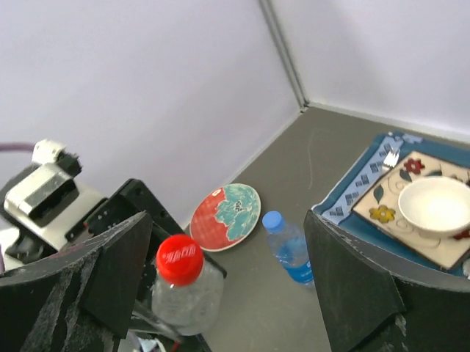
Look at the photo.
between the red cap seen at (x=180, y=257) and the blue cap seen at (x=273, y=220), the one farther from the fingertips is the blue cap.
Carrying the red cap seen at (x=180, y=257) to the blue-capped bottle seen at (x=286, y=238) means a horizontal move to the right in the frame.
the blue-capped bottle seen at (x=286, y=238) is the destination; in depth from the camera, the red cap seen at (x=180, y=257) goes farther
